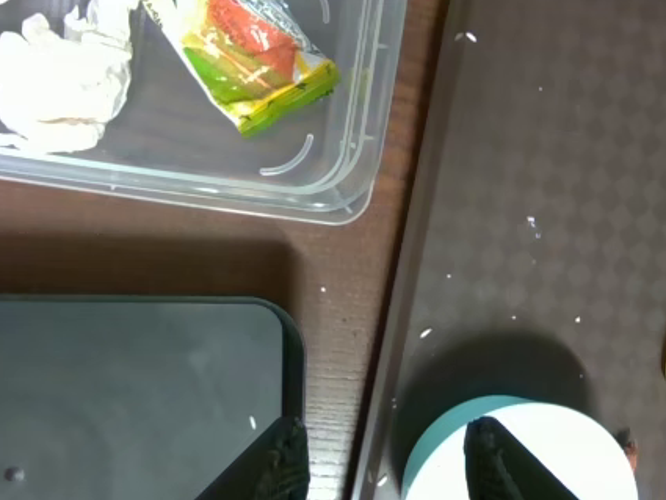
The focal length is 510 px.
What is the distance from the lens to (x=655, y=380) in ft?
0.918

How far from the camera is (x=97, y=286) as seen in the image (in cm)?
25.5

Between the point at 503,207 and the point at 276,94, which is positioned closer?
the point at 276,94

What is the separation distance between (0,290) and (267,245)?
0.124 meters

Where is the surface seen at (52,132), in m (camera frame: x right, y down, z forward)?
(-0.117, -0.049, 0.226)

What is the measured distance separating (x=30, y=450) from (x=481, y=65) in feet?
0.970

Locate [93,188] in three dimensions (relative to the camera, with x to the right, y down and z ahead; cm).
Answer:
(-11.2, -2.9, 25.1)

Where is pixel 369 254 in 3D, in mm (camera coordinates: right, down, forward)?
(19, 3, 265)

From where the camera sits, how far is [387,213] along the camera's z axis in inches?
10.42

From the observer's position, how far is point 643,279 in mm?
276

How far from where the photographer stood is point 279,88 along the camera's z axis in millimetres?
237

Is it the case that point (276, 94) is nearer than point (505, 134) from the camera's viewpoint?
Yes

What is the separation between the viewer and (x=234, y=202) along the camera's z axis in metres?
0.257

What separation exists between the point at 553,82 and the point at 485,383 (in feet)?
0.553

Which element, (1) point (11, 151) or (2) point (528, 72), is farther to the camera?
(2) point (528, 72)

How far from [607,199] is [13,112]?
293 mm

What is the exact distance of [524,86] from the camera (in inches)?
10.48

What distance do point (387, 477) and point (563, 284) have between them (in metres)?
0.143

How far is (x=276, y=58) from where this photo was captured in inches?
9.23

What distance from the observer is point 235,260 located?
0.259 m

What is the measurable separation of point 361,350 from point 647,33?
23.8cm
